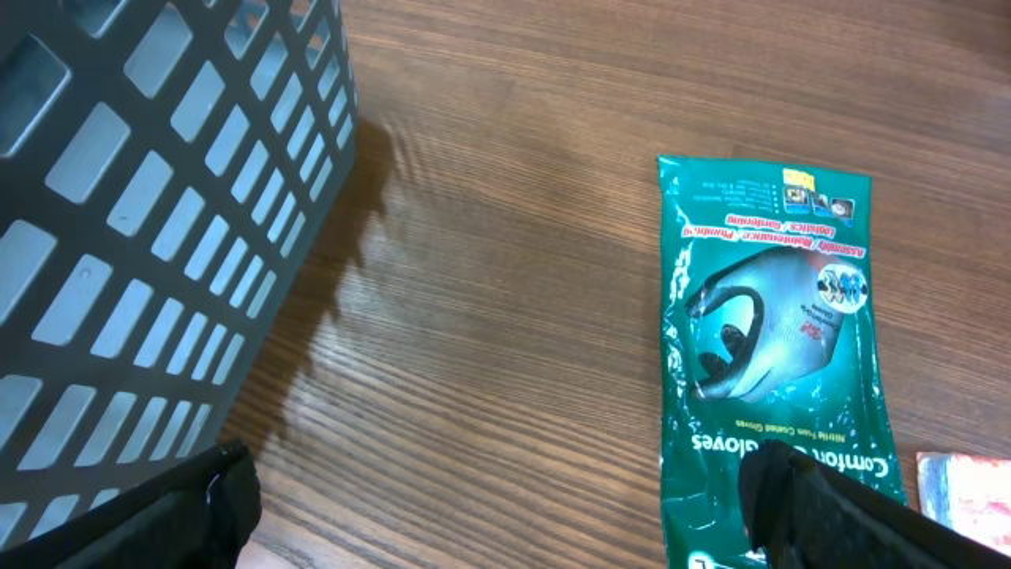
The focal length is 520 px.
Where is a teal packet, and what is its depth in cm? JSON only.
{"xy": [766, 326], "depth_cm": 30.1}
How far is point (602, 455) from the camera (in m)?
0.29
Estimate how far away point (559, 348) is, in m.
0.31
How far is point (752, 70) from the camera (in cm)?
38.5
